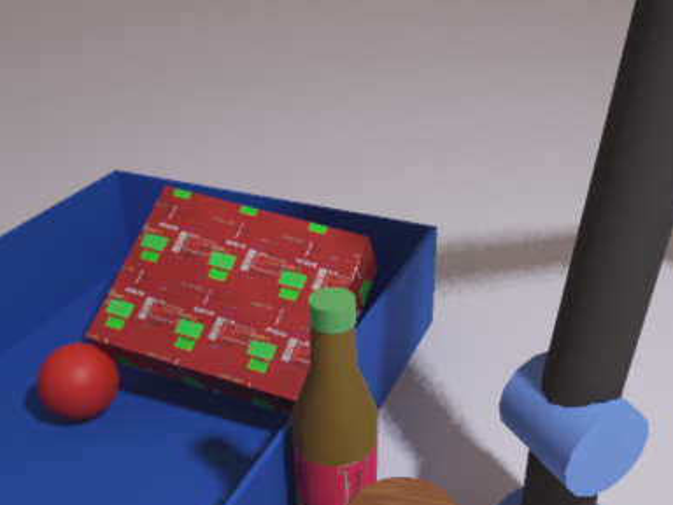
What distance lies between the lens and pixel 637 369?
33.31 inches

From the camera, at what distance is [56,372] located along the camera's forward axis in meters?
0.76

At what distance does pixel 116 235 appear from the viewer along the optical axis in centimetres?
103.8

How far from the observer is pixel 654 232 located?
0.48 meters

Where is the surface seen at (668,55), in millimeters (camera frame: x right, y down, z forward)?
(177, -106, 437)

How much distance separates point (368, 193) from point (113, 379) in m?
0.57

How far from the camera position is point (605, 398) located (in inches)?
20.77

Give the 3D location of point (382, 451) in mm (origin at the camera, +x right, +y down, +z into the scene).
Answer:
(42, 181, 745)

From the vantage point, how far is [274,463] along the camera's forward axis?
58.0 cm

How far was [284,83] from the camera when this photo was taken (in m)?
1.75

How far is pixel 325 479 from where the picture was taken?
571 mm

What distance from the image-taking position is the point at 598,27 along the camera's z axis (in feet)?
7.23

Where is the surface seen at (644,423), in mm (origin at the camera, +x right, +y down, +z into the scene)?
(208, 115, 539)
